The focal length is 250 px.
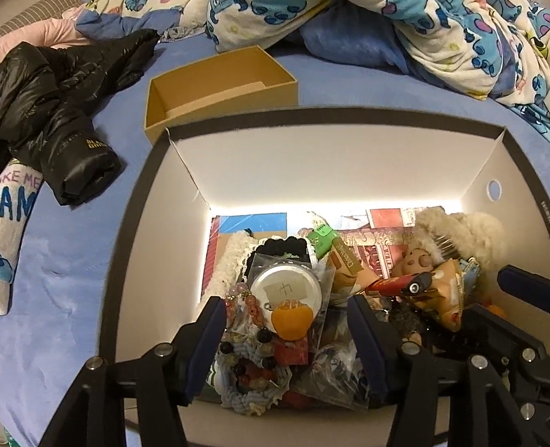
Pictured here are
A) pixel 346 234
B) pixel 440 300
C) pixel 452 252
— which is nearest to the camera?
pixel 440 300

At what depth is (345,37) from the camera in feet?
1.230

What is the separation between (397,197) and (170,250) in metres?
0.223

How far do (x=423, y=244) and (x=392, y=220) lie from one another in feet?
0.222

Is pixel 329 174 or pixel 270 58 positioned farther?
pixel 270 58

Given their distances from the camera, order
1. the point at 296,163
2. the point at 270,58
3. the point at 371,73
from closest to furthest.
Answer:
the point at 296,163
the point at 270,58
the point at 371,73

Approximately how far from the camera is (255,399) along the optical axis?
13.8 centimetres

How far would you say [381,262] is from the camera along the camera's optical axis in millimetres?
217

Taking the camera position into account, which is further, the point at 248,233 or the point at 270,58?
the point at 270,58

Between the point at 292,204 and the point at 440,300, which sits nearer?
the point at 440,300

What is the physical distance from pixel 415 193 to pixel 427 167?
38mm

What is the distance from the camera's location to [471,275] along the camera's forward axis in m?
0.154

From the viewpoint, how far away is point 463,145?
17.1 centimetres

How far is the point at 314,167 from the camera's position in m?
0.213

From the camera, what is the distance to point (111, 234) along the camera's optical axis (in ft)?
0.898

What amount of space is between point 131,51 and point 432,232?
2.613 ft

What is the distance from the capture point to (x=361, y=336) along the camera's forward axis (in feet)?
0.279

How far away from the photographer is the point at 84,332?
0.679 ft

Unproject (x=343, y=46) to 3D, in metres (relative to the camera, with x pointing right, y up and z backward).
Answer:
(0.129, 0.353, -0.393)

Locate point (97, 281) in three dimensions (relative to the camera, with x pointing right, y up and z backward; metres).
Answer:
(-0.215, -0.066, -0.240)

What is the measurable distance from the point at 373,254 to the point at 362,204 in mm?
55

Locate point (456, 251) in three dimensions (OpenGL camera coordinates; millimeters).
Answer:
(146, -21, -162)

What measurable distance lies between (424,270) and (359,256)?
0.225 feet
